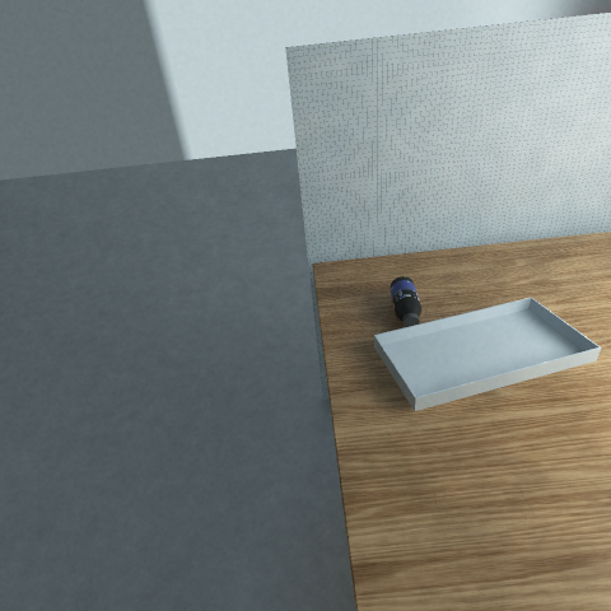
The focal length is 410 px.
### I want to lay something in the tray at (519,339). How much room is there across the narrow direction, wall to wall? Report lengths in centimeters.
16

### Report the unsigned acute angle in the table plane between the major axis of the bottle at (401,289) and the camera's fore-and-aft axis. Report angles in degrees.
7

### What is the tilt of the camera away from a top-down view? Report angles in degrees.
56

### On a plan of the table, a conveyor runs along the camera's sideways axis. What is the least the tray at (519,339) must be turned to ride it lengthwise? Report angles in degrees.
14

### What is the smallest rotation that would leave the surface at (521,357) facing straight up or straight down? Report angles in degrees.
0

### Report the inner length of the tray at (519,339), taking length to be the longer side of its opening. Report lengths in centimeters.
32

